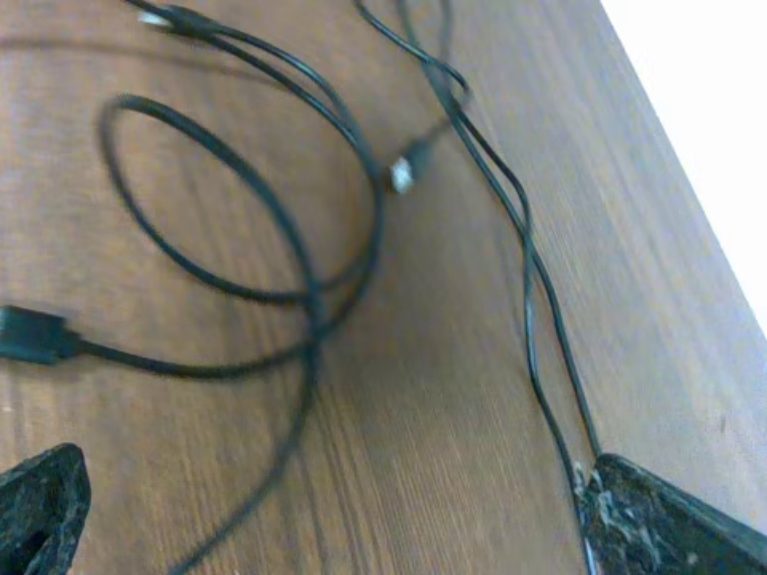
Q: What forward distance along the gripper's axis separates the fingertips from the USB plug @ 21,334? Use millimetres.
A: 56 mm forward.
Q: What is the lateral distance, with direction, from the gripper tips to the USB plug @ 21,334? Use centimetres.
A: From here, 9.2 cm to the left.
